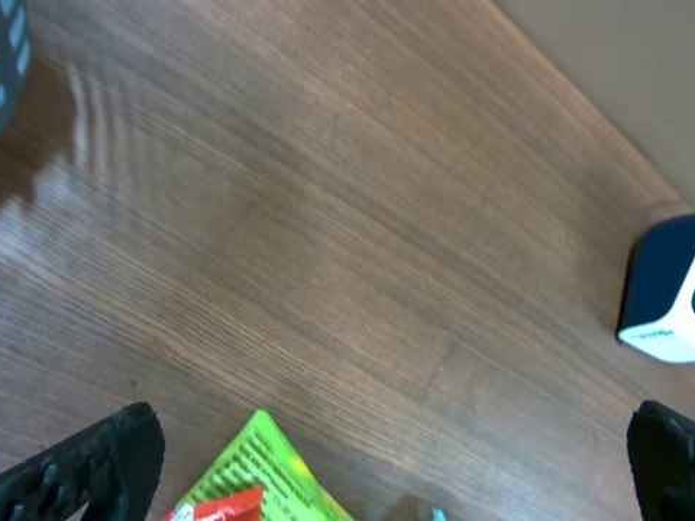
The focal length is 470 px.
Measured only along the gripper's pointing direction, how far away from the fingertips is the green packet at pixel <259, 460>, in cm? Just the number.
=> 9.5
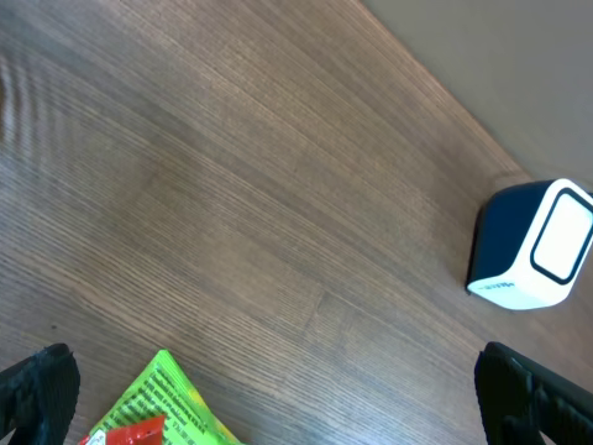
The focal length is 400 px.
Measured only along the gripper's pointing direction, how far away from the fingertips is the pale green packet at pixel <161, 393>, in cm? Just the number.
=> 9.4
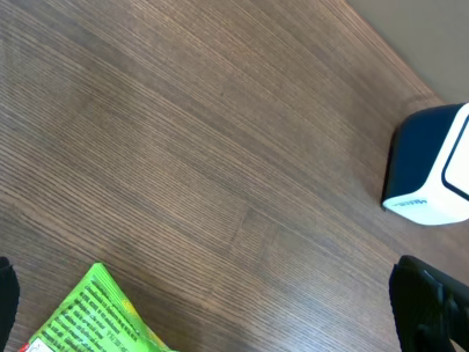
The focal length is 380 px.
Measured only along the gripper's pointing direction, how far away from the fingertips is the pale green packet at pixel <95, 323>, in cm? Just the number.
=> 8.8
